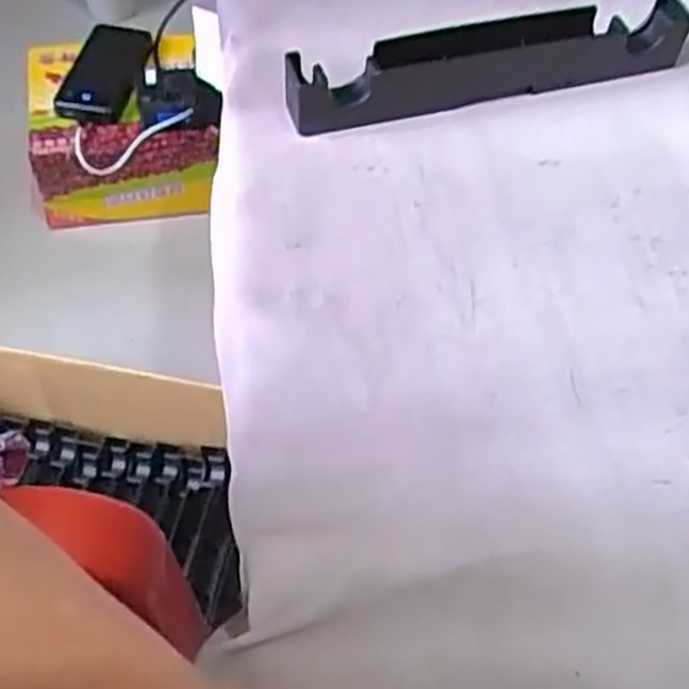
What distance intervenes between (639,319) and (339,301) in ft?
0.389

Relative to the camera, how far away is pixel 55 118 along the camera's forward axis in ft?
3.317

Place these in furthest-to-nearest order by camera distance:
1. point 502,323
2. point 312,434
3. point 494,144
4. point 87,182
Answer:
1. point 87,182
2. point 494,144
3. point 502,323
4. point 312,434

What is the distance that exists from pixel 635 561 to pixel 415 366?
10.2 centimetres

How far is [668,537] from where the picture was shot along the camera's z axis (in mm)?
284

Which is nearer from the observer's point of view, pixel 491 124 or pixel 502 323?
pixel 502 323

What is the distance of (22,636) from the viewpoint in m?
0.209

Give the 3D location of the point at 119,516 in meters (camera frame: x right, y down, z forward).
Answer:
(-0.086, 0.066, 0.332)

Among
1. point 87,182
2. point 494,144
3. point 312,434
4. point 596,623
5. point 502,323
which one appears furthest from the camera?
point 87,182

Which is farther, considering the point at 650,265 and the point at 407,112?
the point at 407,112

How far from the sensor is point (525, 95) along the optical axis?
421 mm

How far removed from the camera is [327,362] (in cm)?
32.5

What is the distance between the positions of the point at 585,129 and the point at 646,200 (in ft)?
0.177

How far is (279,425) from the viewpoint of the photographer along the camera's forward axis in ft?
1.018

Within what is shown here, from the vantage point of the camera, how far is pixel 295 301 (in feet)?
1.115

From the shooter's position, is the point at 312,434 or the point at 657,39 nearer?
the point at 312,434

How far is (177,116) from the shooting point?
0.983 m

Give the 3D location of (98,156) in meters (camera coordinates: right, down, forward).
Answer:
(-0.285, -0.218, 1.000)

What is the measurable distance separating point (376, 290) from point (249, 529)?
11.1cm

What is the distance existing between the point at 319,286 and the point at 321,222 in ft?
0.116

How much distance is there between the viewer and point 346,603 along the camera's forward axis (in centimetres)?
26.3

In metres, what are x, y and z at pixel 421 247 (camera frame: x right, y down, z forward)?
(0.032, -0.040, 0.357)
